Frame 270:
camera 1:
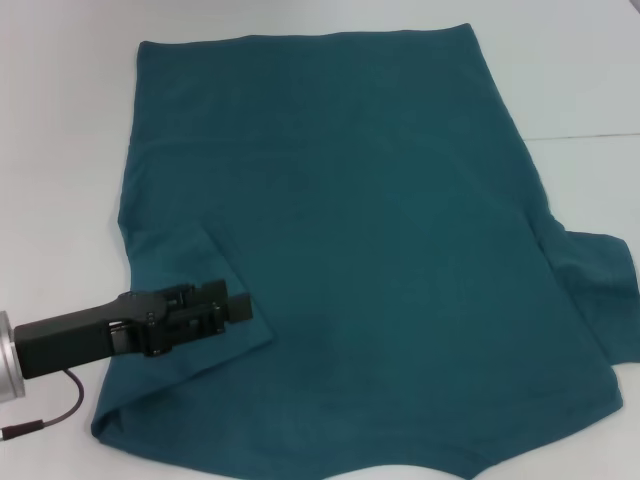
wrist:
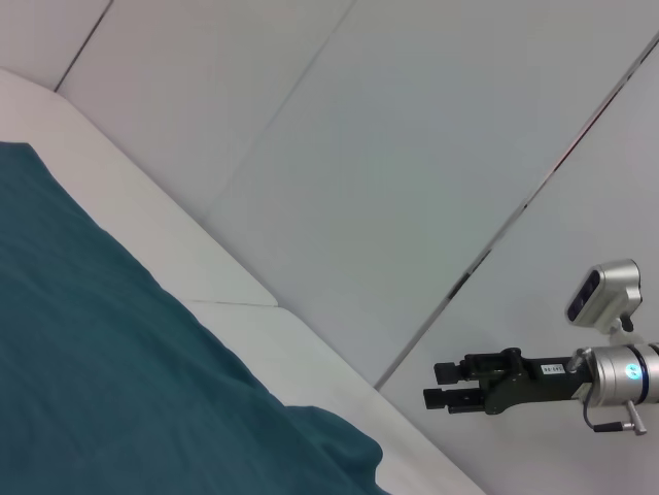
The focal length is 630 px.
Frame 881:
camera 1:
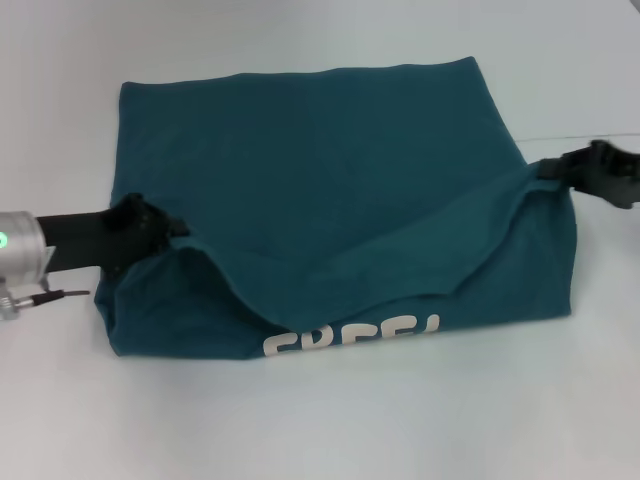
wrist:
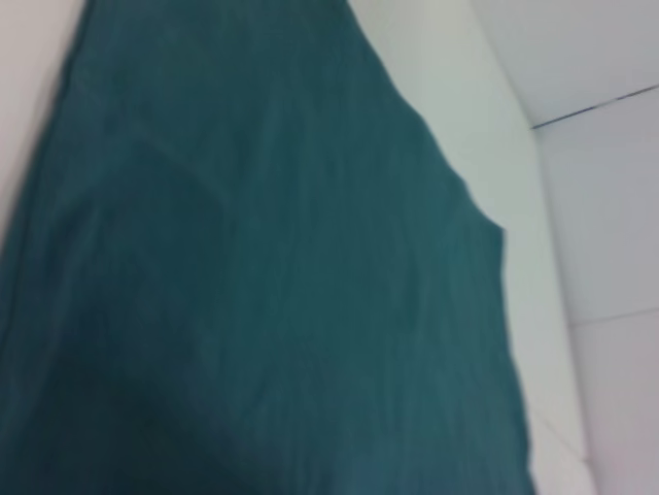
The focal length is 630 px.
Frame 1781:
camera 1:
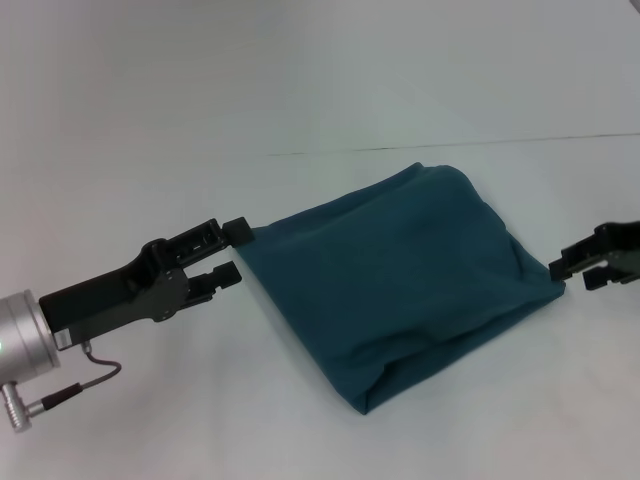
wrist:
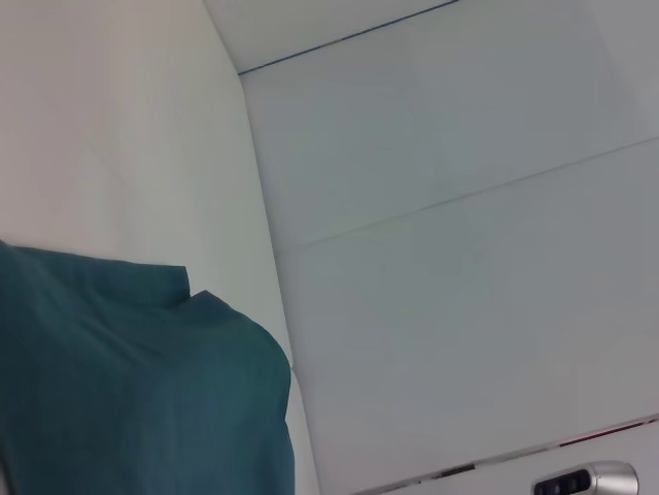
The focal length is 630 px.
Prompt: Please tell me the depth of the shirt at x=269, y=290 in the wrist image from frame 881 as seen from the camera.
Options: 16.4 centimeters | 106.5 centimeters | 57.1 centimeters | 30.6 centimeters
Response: 30.6 centimeters

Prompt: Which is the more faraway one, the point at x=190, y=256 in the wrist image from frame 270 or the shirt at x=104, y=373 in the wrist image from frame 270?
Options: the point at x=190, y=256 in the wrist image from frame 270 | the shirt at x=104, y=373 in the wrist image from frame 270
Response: the point at x=190, y=256 in the wrist image from frame 270

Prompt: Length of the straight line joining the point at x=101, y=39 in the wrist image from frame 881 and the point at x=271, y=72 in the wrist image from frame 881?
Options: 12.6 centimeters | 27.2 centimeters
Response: 12.6 centimeters

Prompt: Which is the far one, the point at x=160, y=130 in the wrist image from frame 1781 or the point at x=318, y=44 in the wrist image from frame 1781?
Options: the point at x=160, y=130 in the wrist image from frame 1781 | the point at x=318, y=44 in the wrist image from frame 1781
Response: the point at x=318, y=44 in the wrist image from frame 1781

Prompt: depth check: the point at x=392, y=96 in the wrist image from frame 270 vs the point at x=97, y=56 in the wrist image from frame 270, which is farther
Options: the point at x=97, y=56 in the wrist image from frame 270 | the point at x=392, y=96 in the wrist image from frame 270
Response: the point at x=97, y=56 in the wrist image from frame 270

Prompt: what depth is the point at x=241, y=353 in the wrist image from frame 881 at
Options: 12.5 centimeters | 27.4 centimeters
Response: 27.4 centimeters

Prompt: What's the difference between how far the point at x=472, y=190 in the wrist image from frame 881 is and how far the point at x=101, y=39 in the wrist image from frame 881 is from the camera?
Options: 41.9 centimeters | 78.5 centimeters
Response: 41.9 centimeters

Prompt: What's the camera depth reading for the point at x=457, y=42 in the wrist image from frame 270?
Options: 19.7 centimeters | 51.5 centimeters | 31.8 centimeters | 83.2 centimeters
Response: 83.2 centimeters

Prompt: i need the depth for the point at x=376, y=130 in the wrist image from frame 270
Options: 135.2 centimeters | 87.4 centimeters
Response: 87.4 centimeters

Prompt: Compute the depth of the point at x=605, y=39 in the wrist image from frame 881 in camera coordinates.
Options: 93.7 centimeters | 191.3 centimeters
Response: 93.7 centimeters

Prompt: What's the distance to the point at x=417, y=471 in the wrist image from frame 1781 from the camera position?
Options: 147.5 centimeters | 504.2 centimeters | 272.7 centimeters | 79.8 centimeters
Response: 79.8 centimeters

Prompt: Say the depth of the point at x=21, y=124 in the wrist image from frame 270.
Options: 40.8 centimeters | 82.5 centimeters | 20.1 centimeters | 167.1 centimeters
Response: 82.5 centimeters

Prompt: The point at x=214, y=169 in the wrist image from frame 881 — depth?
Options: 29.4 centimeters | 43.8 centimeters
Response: 29.4 centimeters

